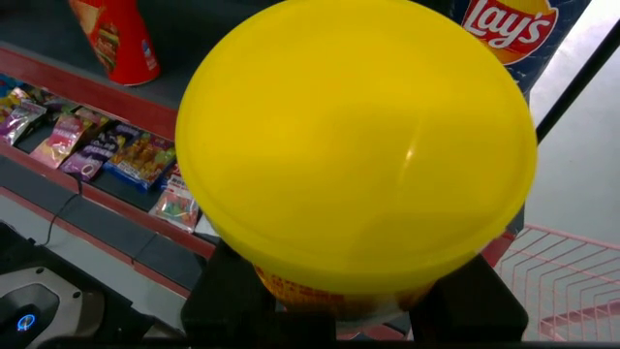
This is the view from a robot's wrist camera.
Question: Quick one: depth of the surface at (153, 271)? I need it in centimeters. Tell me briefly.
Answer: The estimated depth of the surface at (153, 271) from the camera is 111.3 cm.

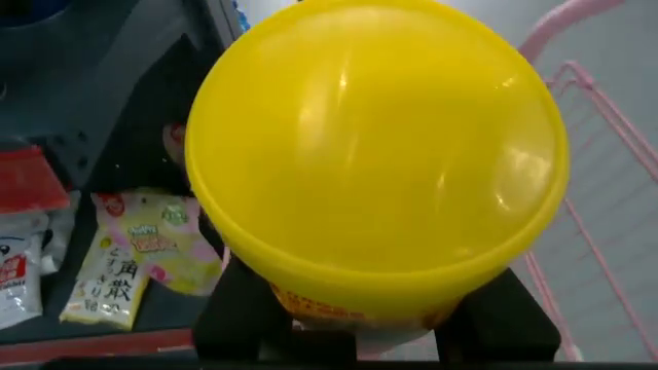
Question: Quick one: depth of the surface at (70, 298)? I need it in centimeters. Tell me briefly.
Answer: The estimated depth of the surface at (70, 298) from the camera is 56.7 cm.

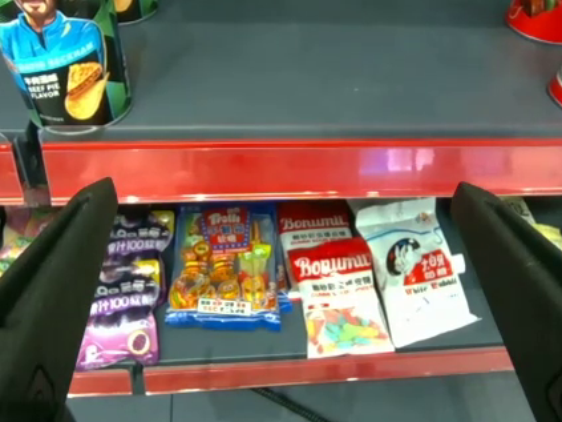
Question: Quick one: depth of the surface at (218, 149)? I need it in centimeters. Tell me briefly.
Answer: The estimated depth of the surface at (218, 149) from the camera is 27.0 cm.

